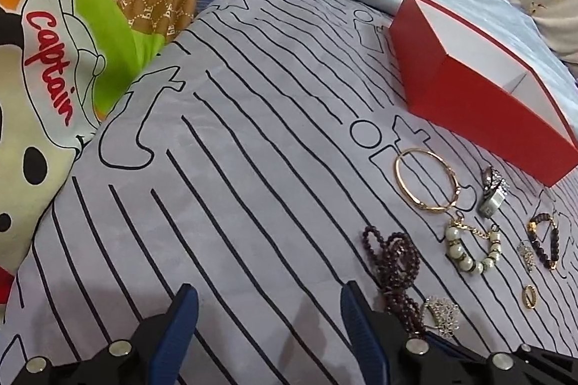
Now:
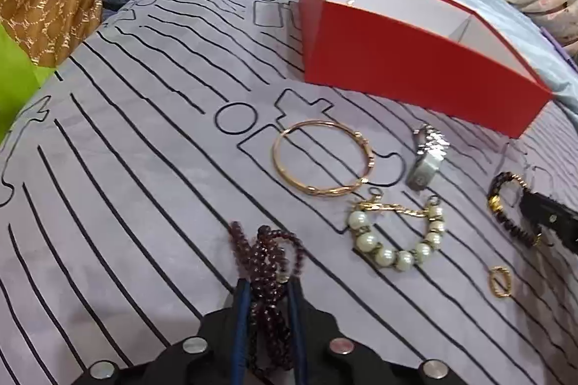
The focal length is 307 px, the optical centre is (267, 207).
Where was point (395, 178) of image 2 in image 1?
[470, 205]
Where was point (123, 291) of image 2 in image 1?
[290, 268]
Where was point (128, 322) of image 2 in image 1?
[294, 298]
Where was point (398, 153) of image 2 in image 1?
[472, 186]
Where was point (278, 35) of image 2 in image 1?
[382, 60]
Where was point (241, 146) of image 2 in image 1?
[372, 159]
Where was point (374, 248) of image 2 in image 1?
[460, 256]
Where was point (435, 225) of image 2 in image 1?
[496, 246]
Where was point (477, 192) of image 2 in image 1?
[520, 226]
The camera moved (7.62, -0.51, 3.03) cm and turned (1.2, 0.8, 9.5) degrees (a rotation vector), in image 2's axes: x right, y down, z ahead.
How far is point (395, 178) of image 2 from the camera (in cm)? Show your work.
In image 1: (470, 205)
Lens distortion: too large to triangulate
Estimated depth ≈ 17.3 cm
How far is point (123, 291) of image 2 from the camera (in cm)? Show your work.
In image 1: (290, 268)
Lens distortion: too large to triangulate
Estimated depth ≈ 11.8 cm
